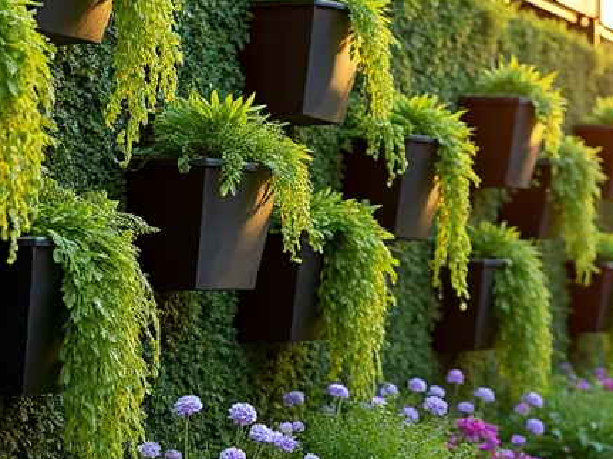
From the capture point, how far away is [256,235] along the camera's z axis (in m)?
5.53

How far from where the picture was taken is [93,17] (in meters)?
4.75

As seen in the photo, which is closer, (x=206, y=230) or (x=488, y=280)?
(x=206, y=230)

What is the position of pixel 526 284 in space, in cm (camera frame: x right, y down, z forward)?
(92, 23, 789)

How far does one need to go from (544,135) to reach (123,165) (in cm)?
332

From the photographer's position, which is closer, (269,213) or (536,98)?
(269,213)

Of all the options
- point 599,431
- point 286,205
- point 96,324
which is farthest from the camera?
point 599,431

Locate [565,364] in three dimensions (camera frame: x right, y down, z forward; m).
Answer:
(1.25, 0.65, 9.15)

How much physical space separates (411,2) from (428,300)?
1253 millimetres

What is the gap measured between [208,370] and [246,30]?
1124 millimetres

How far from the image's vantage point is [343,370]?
21.3 feet

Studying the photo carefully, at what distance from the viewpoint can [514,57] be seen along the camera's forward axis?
8738mm

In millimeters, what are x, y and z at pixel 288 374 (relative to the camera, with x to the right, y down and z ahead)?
(-64, 504, 6571)

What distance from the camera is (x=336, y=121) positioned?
6299 millimetres

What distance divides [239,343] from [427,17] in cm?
223

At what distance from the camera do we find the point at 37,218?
4.57m

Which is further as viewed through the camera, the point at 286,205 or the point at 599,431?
the point at 599,431

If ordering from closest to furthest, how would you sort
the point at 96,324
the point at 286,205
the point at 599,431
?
the point at 96,324
the point at 286,205
the point at 599,431

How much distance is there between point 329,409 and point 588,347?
3.92 m

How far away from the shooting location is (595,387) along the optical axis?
28.7 feet

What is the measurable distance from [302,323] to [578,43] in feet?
14.6

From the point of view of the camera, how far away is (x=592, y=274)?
946 cm

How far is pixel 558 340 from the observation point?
9527 millimetres
